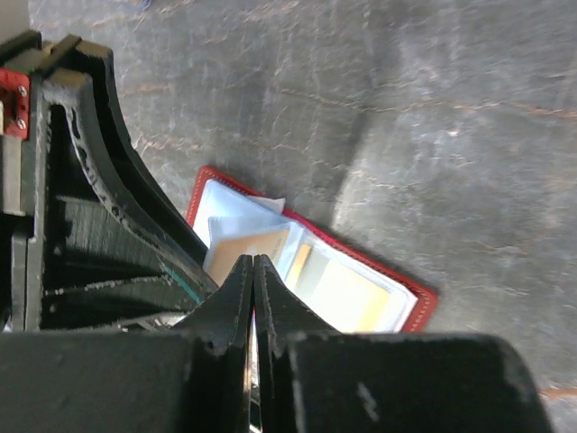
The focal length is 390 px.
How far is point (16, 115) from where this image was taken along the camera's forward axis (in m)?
0.109

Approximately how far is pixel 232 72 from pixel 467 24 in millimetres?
124

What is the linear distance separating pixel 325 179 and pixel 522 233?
3.69 inches

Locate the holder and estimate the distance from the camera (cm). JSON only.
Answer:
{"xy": [418, 298], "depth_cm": 19.8}

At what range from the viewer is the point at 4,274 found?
0.135m

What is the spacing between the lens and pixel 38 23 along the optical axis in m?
0.310

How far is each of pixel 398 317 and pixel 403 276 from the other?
21 mm

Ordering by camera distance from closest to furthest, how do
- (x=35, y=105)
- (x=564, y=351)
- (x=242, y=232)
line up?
(x=35, y=105)
(x=564, y=351)
(x=242, y=232)

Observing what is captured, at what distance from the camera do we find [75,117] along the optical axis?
109mm

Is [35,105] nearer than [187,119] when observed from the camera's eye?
Yes

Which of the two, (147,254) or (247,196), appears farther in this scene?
(247,196)

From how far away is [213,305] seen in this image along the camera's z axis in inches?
3.63

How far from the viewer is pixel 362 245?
211 millimetres

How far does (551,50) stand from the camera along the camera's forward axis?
0.159m

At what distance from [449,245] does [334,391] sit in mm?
175

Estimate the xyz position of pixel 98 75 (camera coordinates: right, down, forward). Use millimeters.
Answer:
(-74, -55, 146)

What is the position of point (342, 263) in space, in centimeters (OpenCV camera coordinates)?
(2.8, 2.5, 20.9)

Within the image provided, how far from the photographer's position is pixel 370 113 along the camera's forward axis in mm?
195
